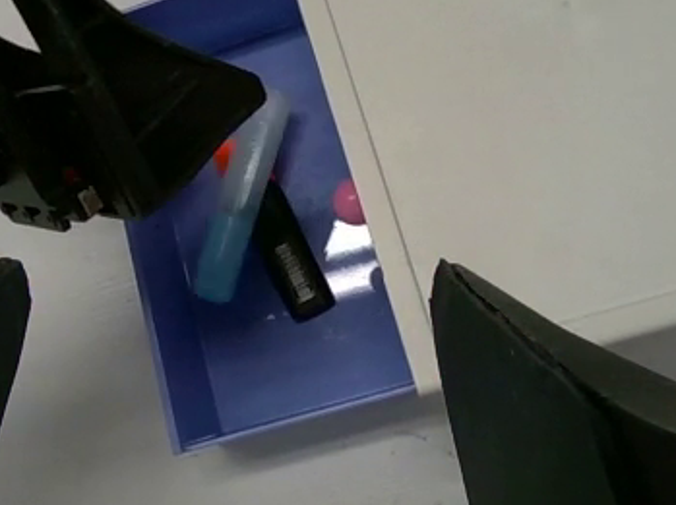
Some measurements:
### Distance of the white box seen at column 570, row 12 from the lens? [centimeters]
27 centimetres

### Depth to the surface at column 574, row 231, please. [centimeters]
25 centimetres

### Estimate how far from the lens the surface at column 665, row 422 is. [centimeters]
8 centimetres

